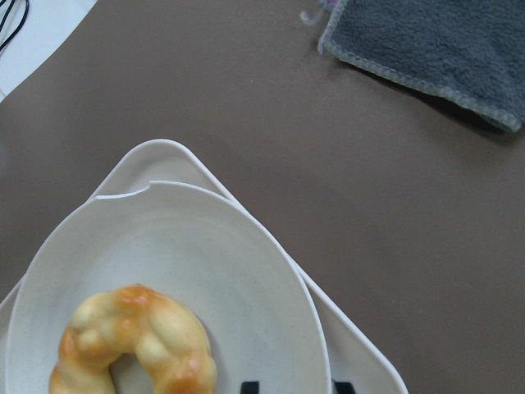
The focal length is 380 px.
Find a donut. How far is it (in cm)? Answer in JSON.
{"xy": [135, 345], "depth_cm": 18.9}
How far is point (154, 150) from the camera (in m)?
0.251
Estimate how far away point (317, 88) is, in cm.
22.1
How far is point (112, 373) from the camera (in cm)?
22.2
